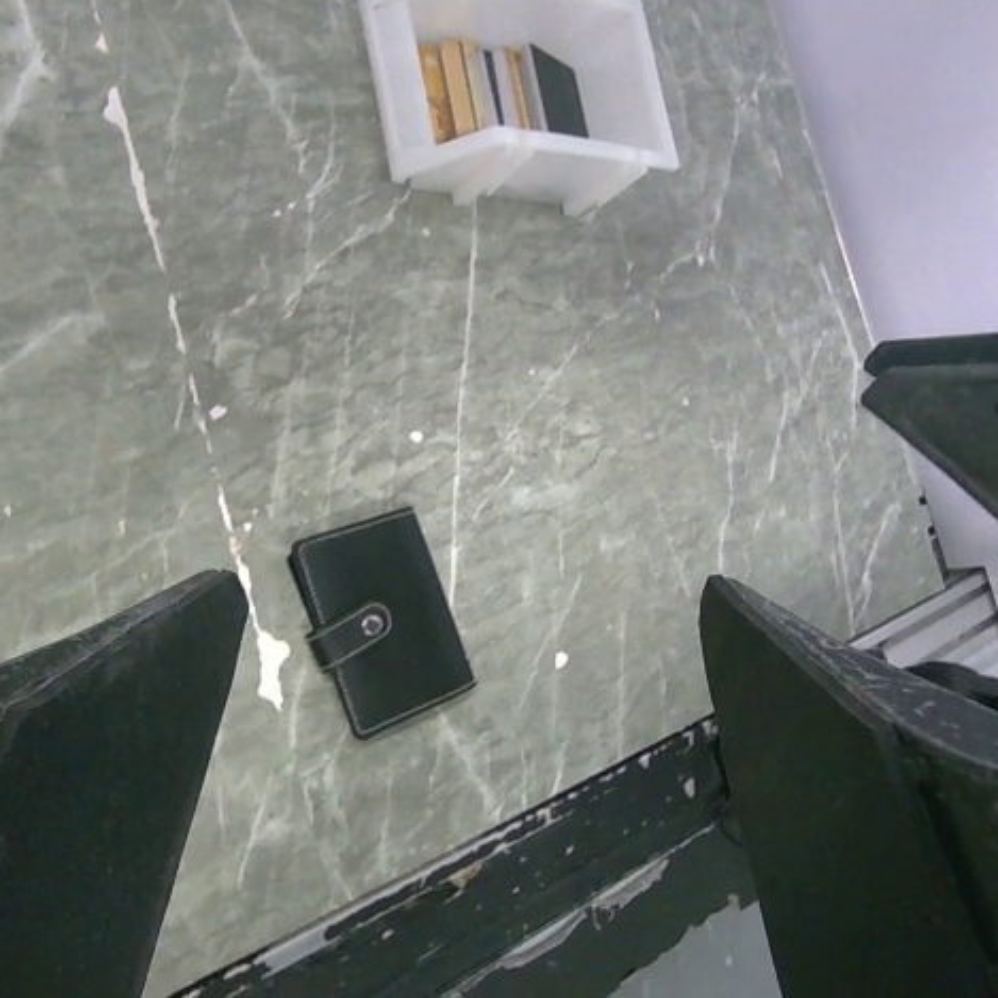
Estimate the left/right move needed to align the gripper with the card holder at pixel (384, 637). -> The lateral shift required before the jaws line up with the card holder is 0.064 meters left.
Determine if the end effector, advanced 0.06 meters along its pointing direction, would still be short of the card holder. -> Yes
